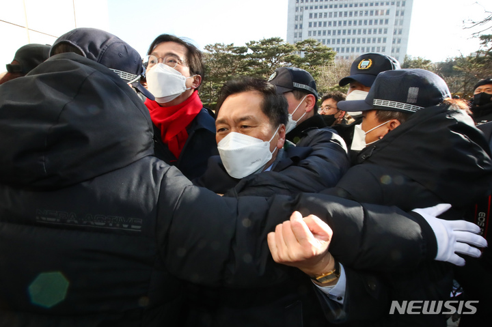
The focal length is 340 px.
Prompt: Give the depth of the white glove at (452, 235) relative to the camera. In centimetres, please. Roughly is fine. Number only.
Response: 62

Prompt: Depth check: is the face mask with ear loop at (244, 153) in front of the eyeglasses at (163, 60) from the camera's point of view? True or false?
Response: True.

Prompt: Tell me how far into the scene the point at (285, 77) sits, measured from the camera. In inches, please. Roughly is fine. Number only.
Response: 50

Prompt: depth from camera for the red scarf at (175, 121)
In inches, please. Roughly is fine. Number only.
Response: 44

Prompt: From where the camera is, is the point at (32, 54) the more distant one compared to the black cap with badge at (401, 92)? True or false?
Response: True.

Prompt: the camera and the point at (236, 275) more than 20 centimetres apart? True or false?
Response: True.

